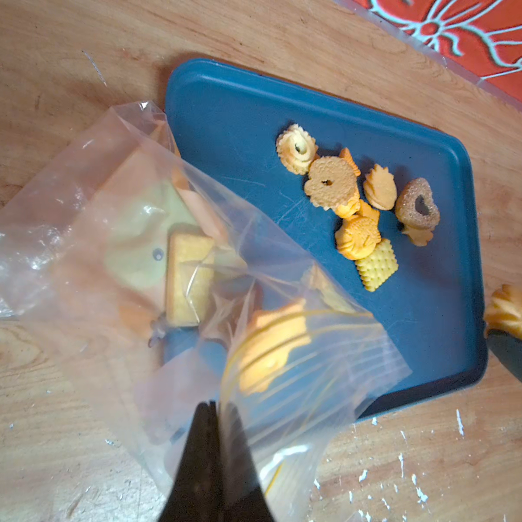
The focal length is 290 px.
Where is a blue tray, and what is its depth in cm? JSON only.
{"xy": [231, 107], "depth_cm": 23.6}
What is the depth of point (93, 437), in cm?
17.8
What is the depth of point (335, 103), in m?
0.28
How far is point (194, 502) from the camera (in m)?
0.06
